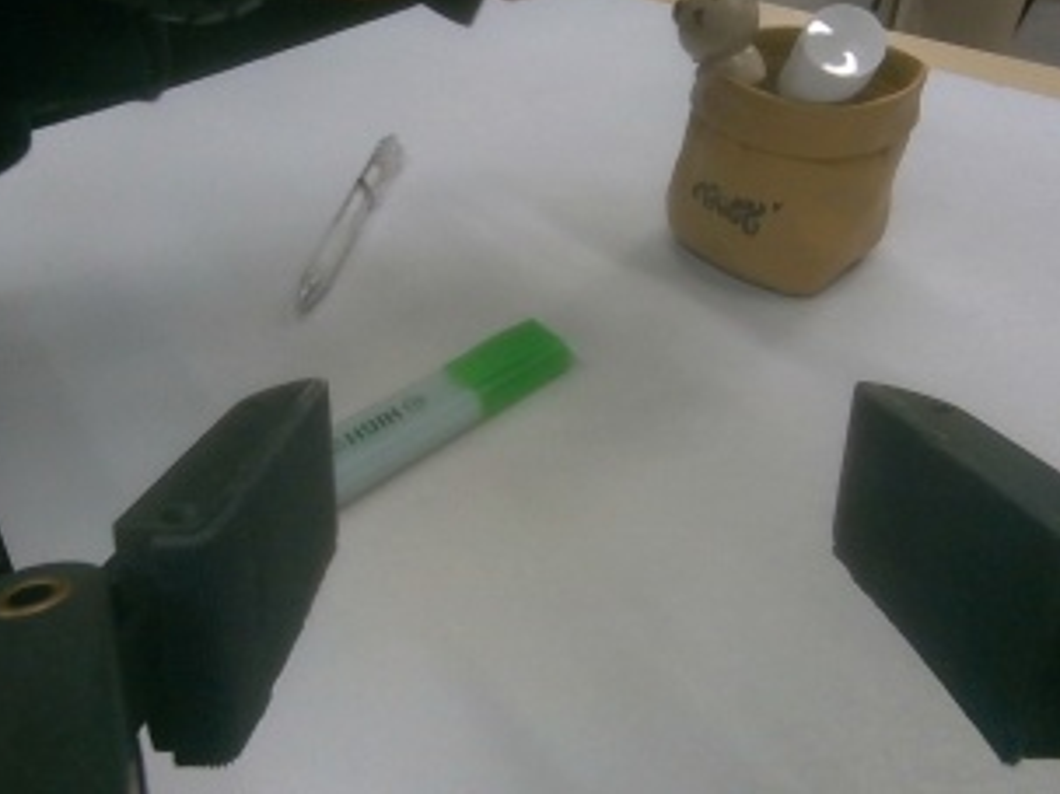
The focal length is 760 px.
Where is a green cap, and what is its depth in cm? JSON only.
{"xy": [519, 358], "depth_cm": 26.0}
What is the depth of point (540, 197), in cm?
36.5
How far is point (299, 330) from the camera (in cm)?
30.4
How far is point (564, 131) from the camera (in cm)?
41.4
